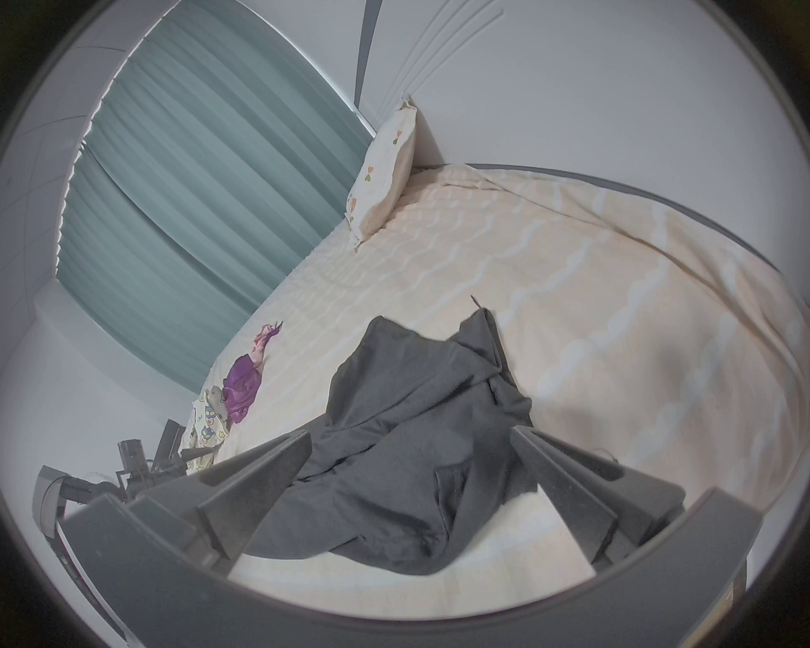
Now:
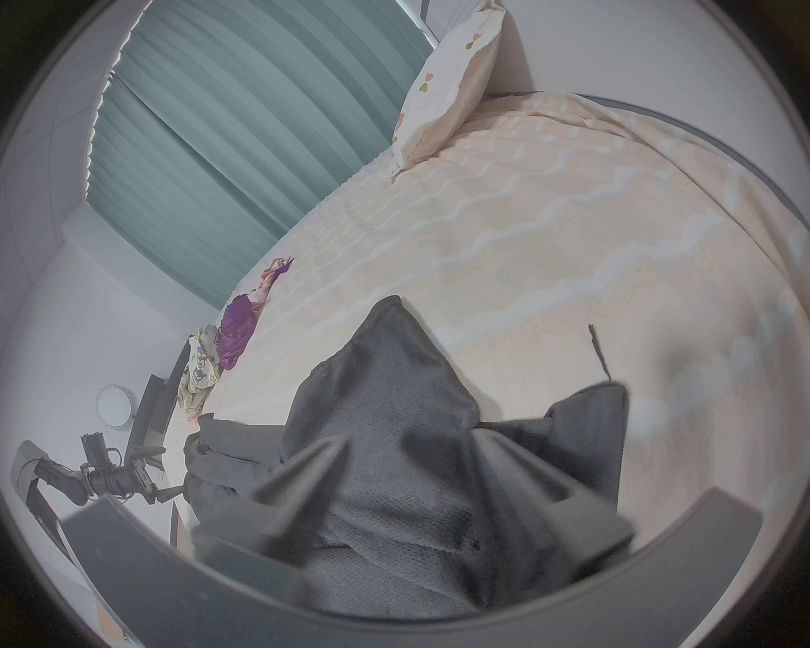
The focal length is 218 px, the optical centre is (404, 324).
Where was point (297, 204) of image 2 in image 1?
[265, 281]
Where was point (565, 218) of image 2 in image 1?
[460, 253]
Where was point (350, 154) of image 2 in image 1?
[309, 231]
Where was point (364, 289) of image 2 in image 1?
[357, 321]
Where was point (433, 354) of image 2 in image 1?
[407, 332]
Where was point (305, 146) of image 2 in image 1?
[268, 226]
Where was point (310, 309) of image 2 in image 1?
[317, 347]
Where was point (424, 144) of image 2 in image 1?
[374, 220]
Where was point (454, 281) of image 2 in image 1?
[410, 300]
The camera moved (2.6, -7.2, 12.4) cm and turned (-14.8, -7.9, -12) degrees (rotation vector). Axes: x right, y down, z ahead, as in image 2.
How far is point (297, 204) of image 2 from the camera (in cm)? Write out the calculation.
Match in image 1: (265, 281)
Lens distortion: too large to triangulate
Estimated depth ≈ 135.9 cm
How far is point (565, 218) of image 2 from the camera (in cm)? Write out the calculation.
Match in image 1: (460, 253)
Lens distortion: too large to triangulate
Estimated depth ≈ 13.0 cm
